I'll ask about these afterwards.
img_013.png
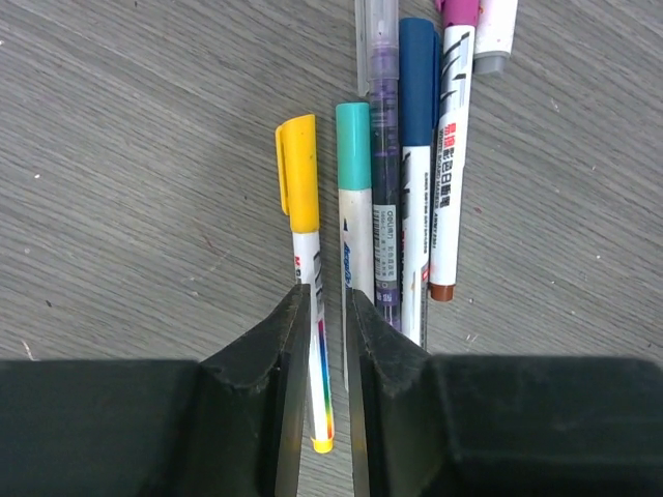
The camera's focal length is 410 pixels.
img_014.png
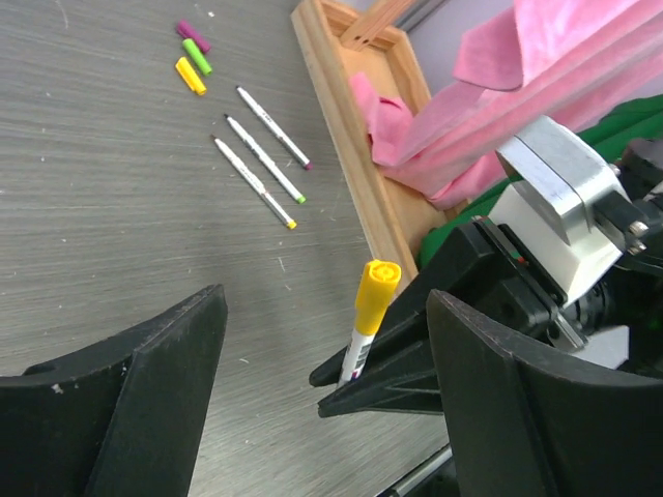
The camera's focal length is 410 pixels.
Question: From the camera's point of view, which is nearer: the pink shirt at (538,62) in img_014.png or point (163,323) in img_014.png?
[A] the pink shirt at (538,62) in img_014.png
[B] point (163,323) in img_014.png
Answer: [B] point (163,323) in img_014.png

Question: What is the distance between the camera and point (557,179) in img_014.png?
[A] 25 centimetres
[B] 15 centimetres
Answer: [B] 15 centimetres

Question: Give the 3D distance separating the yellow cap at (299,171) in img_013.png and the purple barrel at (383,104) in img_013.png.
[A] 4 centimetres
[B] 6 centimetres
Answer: [A] 4 centimetres

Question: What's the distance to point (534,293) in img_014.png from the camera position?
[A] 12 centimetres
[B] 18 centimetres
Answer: [B] 18 centimetres

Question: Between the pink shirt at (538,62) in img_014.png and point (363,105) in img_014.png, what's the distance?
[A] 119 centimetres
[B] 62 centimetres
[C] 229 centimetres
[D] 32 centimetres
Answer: [D] 32 centimetres

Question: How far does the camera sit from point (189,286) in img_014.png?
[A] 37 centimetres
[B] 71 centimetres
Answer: [A] 37 centimetres

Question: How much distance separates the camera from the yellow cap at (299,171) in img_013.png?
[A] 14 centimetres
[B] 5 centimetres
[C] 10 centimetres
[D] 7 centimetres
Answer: [A] 14 centimetres

